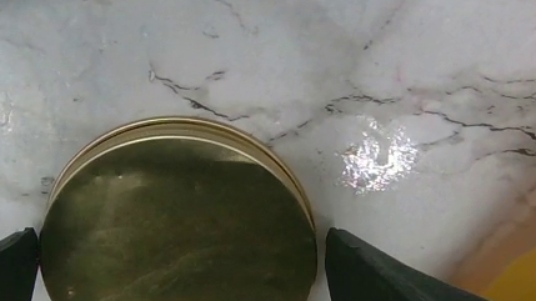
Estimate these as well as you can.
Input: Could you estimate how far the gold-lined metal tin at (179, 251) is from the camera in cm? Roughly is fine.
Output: Roughly 14cm.
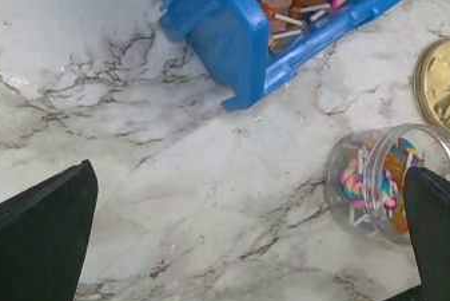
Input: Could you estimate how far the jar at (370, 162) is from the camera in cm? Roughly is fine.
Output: Roughly 34cm.
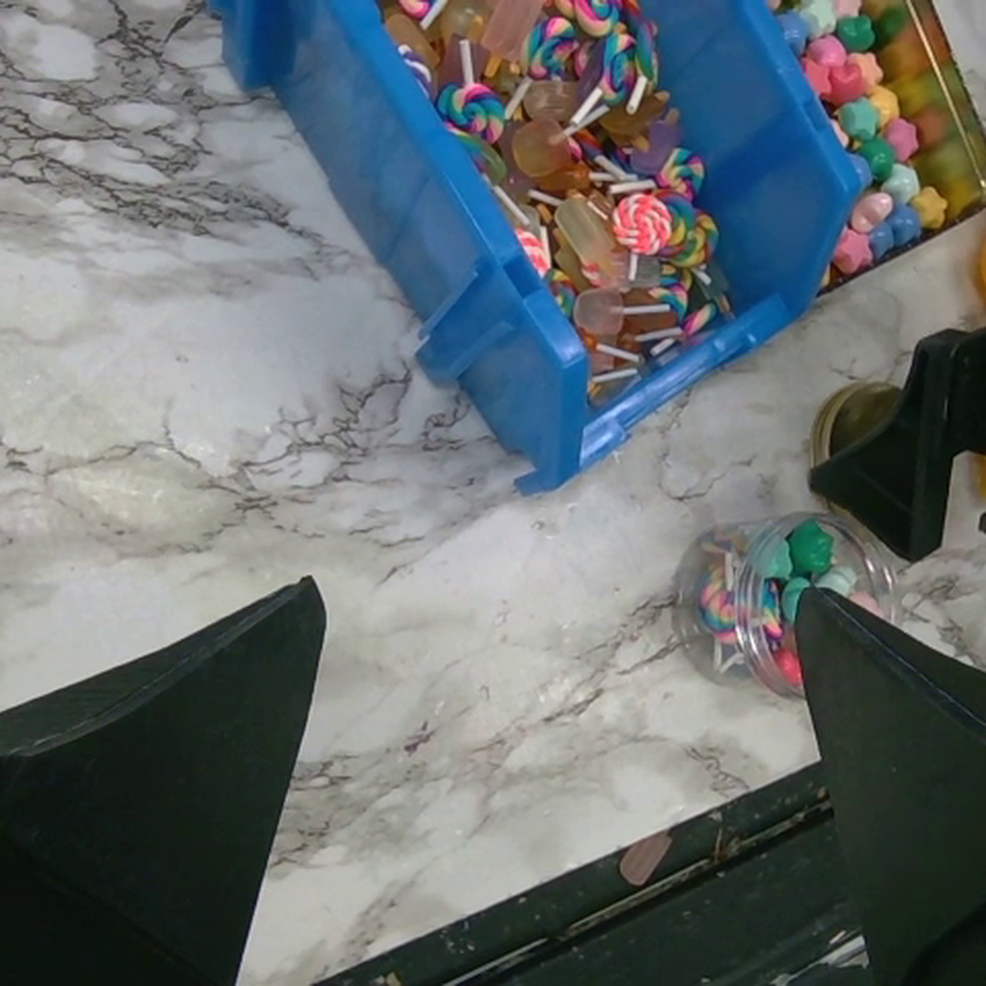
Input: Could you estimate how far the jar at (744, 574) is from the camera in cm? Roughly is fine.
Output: Roughly 34cm.
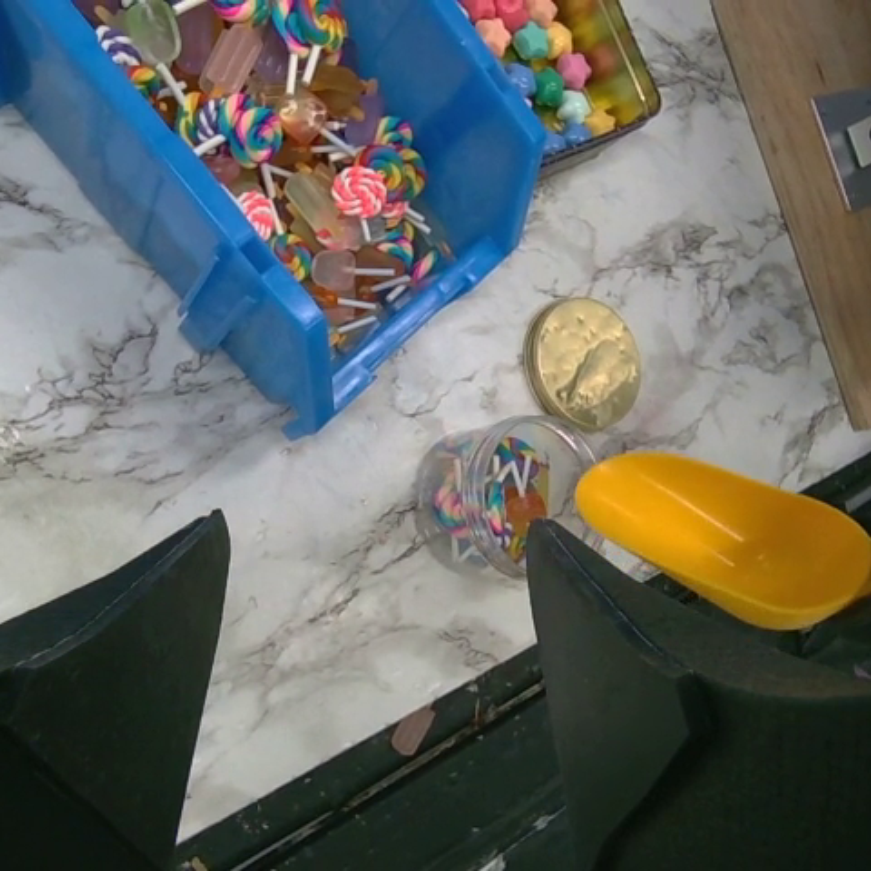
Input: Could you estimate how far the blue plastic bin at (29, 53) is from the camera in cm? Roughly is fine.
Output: Roughly 26cm.
